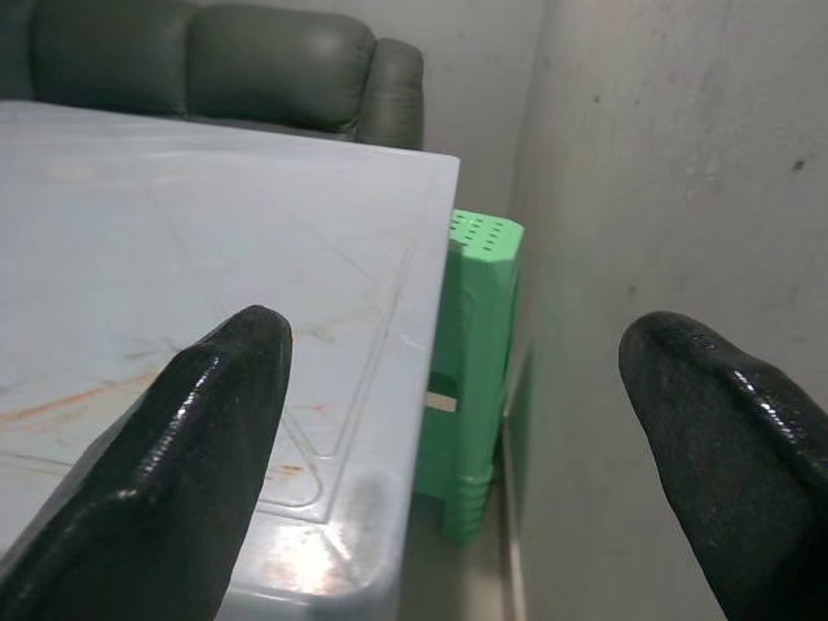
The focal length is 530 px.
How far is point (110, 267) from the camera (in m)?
0.349
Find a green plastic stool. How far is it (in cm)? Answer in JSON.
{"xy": [472, 343], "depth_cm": 92.6}
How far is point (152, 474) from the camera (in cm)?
5.8
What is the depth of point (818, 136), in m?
0.321
